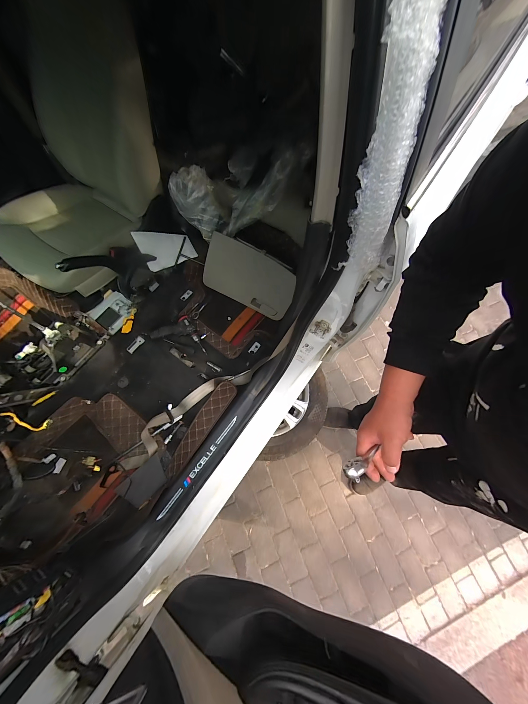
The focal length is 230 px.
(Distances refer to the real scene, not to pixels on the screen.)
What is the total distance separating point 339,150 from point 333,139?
0.049ft

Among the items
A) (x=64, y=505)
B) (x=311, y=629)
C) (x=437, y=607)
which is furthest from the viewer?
(x=437, y=607)

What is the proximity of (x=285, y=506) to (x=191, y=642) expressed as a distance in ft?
2.27

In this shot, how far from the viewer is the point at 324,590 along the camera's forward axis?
3.388 ft

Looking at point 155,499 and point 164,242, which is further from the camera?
point 164,242

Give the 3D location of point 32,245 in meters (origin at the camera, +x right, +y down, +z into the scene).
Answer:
(-0.917, -0.423, 0.918)

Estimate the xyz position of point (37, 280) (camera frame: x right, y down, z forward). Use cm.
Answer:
(-86.0, -27.2, 88.1)

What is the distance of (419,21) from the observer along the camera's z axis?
0.685 feet

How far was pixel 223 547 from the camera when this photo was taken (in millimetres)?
1083

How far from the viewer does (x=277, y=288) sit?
41.26 inches

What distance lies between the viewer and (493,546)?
1.10 metres

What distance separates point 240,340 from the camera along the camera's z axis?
110.1 centimetres

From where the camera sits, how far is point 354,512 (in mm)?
1127

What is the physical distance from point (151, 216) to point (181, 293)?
33.6 cm

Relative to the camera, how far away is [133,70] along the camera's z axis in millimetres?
635

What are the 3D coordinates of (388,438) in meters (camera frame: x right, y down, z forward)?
(0.209, 0.146, 0.390)

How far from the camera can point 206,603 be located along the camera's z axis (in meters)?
0.55

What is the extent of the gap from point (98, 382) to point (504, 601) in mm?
2027

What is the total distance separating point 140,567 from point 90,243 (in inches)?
47.97

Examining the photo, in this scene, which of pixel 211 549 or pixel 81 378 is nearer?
pixel 81 378

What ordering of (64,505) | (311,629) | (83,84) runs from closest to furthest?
(311,629) → (83,84) → (64,505)

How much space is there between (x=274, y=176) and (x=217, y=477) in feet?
3.78

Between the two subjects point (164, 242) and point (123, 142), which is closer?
point (123, 142)
